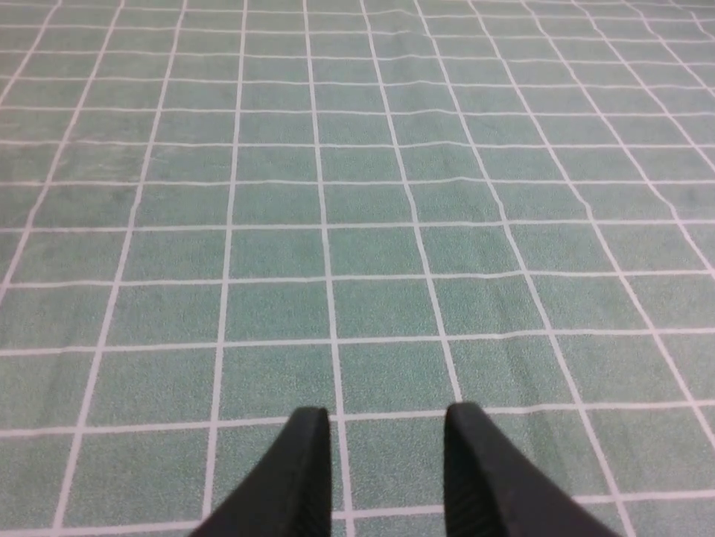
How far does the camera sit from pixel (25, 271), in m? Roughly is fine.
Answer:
About 0.32 m
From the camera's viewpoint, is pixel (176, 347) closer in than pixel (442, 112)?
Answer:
Yes
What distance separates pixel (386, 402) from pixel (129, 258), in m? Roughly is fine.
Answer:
About 0.15 m
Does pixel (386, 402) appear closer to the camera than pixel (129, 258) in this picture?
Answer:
Yes
